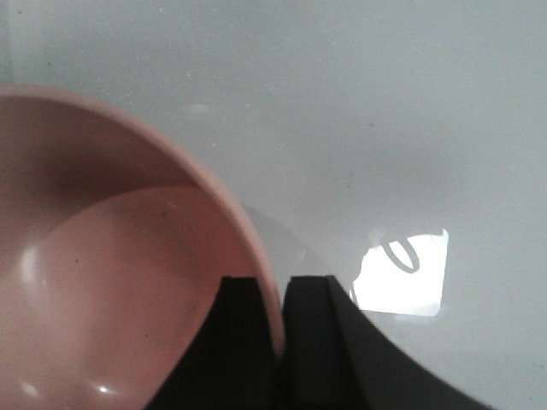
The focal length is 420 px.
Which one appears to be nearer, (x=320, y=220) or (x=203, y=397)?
(x=203, y=397)

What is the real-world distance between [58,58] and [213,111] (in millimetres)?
71

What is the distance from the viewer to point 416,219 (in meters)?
0.176

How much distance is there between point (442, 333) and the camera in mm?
183

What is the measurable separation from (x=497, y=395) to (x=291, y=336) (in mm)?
146

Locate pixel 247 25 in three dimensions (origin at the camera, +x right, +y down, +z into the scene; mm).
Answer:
(-9, -69, 171)

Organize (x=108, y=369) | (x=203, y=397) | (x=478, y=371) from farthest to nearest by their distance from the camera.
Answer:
(x=478, y=371)
(x=108, y=369)
(x=203, y=397)

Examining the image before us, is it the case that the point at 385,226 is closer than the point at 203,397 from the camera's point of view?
No

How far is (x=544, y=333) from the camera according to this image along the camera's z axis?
178 millimetres

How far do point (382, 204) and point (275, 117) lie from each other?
0.058 metres

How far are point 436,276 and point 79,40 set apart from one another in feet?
0.593

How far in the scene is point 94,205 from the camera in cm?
16.2

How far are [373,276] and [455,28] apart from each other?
105 millimetres

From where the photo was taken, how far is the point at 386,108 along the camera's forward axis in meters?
0.171

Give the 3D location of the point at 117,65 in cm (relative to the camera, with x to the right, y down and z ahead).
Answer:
(-6.5, -5.5, 17.9)

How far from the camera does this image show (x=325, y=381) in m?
0.075

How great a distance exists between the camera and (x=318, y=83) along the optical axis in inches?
6.77

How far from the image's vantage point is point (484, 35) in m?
0.163

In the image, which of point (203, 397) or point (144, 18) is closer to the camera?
point (203, 397)

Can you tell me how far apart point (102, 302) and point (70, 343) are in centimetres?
1.8

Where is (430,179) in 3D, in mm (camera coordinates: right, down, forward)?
(65, -6, 173)

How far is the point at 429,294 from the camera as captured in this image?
0.593 ft

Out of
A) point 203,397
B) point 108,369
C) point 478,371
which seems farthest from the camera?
point 478,371
